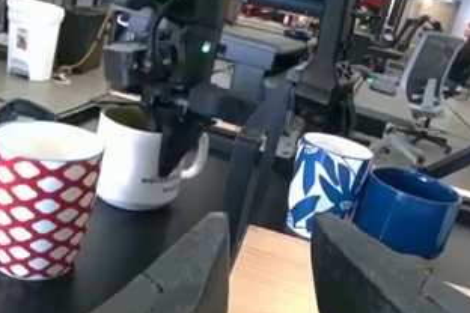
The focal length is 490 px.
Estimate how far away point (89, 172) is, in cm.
36.7
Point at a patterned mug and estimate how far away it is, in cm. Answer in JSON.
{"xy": [42, 197], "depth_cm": 35.3}
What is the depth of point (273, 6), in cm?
106.0
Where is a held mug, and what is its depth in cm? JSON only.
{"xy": [139, 158], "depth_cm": 51.1}
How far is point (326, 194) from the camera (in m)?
0.538
